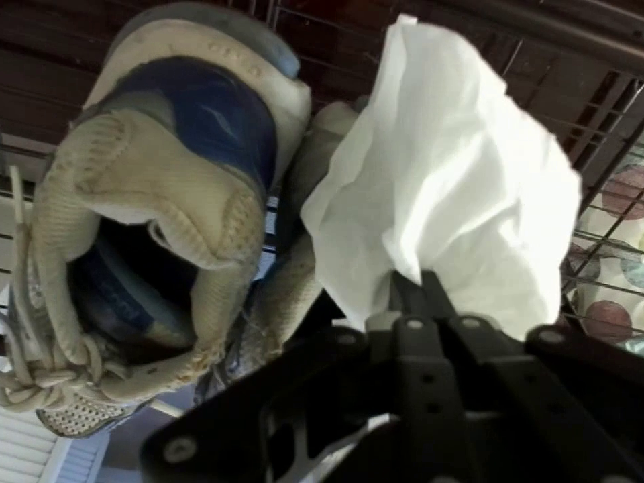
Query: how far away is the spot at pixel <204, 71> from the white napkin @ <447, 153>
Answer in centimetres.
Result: 8 cm.
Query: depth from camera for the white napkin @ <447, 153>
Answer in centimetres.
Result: 15 cm.
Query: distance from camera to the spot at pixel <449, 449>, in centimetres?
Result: 8 cm.
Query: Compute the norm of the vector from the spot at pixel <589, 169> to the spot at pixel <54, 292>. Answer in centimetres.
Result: 61 cm.
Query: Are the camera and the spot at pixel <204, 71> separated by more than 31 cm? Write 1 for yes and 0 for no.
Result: 0
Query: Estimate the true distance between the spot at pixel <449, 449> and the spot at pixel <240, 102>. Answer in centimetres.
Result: 13 cm.
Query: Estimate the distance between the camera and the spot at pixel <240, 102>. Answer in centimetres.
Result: 17 cm.
